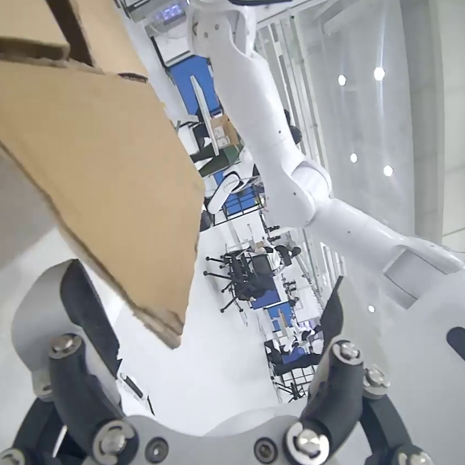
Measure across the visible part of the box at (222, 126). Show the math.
Physical size ~ 29.0 cm
Opposite edges: (219, 115), (229, 145)
Size in pixels = sqrt((229 - 219)**2 + (145 - 115)**2) = 32 px
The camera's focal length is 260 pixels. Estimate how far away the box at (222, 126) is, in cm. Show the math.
Distance = focal length * physical size / size in pixels = 260 * 29.0 / 32 = 235.6 cm
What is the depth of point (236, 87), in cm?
38.3
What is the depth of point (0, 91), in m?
0.08
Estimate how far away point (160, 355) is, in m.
1.87
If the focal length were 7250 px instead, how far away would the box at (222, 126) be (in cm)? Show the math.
Distance = focal length * physical size / size in pixels = 7250 * 29.0 / 32 = 6570.3 cm
